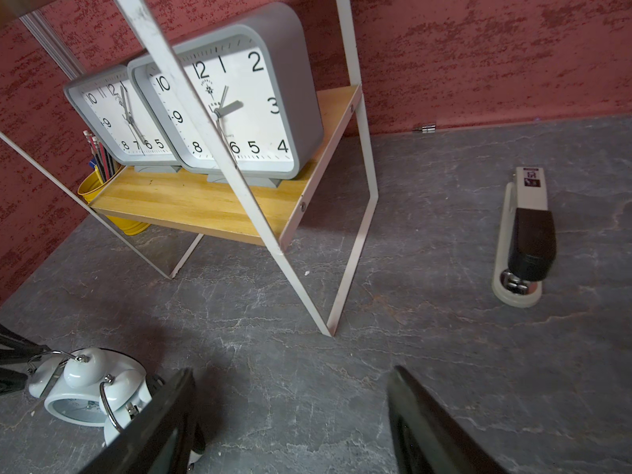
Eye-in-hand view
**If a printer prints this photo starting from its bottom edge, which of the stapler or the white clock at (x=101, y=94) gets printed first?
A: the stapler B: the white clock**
A: the stapler

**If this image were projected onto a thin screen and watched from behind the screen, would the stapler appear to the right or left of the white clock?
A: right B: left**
B: left

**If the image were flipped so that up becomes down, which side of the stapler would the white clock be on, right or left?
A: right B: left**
B: left

